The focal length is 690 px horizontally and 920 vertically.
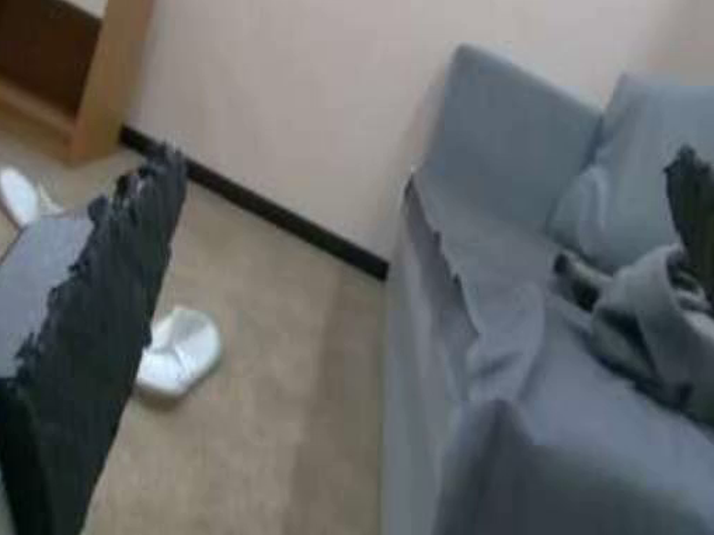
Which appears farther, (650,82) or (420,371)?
(650,82)

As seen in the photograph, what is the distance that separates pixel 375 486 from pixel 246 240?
2.756 feet

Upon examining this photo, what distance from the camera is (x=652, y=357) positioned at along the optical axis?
66.3 cm

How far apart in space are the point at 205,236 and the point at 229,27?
0.544 meters

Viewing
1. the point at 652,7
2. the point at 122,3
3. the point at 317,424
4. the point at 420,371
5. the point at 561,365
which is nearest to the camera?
the point at 561,365

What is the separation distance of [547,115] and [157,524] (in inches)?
53.29

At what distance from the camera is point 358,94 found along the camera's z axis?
1956mm

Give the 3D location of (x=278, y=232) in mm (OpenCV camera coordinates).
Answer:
(-222, -78, 1950)

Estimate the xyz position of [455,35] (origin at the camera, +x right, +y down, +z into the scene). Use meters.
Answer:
(0.284, -0.502, 1.922)

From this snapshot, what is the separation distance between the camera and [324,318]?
1.560m

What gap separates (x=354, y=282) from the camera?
1892mm

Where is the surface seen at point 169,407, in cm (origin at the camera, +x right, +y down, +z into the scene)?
(-26.2, 14.5, 97.7)

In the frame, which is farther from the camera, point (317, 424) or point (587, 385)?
point (317, 424)

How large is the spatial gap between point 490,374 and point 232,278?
3.382ft

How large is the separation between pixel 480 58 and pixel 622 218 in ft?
1.746

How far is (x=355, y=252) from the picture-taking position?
2022mm

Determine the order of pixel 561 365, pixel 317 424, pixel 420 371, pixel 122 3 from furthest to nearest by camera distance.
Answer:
pixel 122 3
pixel 317 424
pixel 420 371
pixel 561 365

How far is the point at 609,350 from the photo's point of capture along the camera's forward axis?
680 millimetres

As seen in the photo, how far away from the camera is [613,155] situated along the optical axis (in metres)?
1.656

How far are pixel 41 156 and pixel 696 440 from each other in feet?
4.795

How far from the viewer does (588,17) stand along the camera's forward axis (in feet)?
6.231

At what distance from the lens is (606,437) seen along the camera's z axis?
1.681 feet
